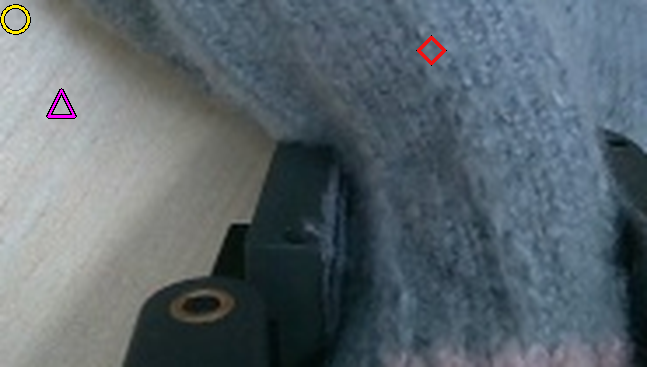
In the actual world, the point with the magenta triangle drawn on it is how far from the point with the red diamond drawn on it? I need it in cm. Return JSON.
{"value_cm": 6.4}
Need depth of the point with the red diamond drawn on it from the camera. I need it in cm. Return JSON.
{"value_cm": 7.8}
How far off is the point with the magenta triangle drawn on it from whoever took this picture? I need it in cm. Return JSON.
{"value_cm": 11.7}
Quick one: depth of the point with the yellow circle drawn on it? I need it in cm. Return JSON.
{"value_cm": 11.9}
